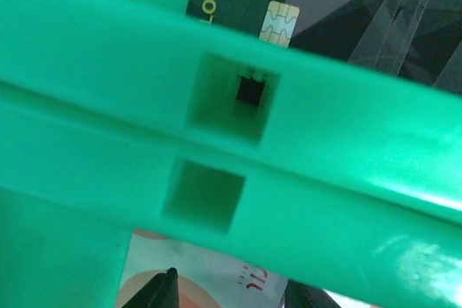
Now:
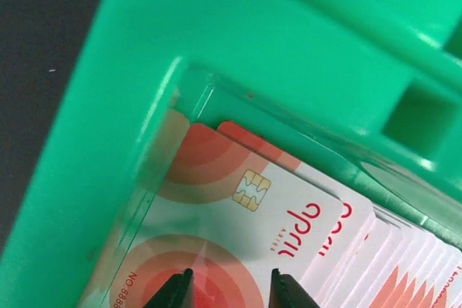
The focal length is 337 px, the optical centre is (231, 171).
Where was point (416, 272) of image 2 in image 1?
hidden
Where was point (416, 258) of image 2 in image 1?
hidden
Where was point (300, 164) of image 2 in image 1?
moved
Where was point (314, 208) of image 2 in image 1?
moved
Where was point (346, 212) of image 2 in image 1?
moved
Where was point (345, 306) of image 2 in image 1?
out of view
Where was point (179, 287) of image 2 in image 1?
on the gripper
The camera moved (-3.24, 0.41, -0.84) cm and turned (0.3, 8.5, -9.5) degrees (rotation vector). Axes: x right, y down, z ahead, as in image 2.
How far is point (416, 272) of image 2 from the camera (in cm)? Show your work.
Same point in image 1: hidden, so can't triangulate
Depth ≈ 11.0 cm
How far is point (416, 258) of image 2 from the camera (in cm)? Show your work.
Same point in image 1: hidden, so can't triangulate
Depth ≈ 10.9 cm
